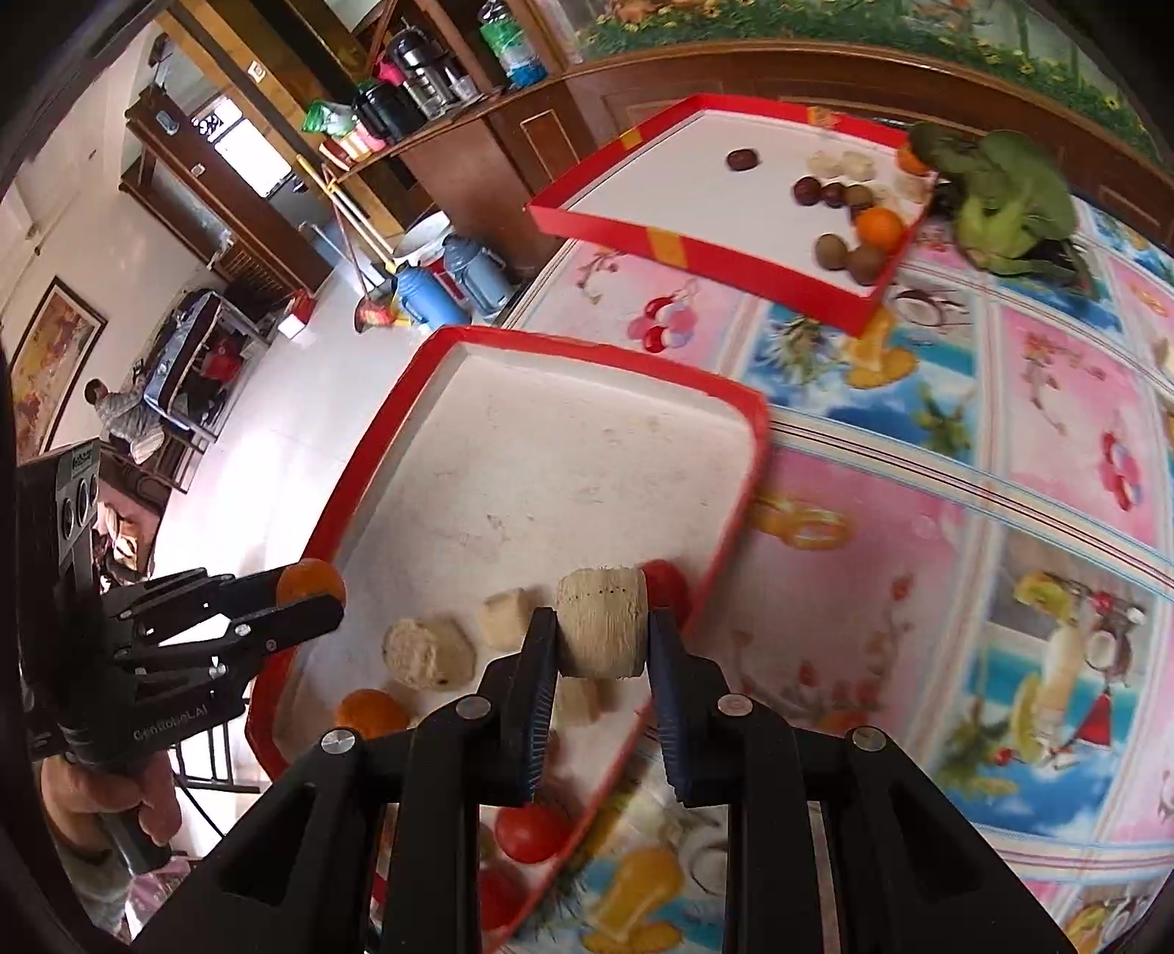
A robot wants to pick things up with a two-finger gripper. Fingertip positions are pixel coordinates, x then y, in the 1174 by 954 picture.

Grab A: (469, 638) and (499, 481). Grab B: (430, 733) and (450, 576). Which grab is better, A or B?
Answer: B

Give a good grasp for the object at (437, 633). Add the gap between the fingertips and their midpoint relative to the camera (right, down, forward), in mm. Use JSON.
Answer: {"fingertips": [[434, 710], [442, 600]], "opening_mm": 55, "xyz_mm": [-77, 72, 198]}

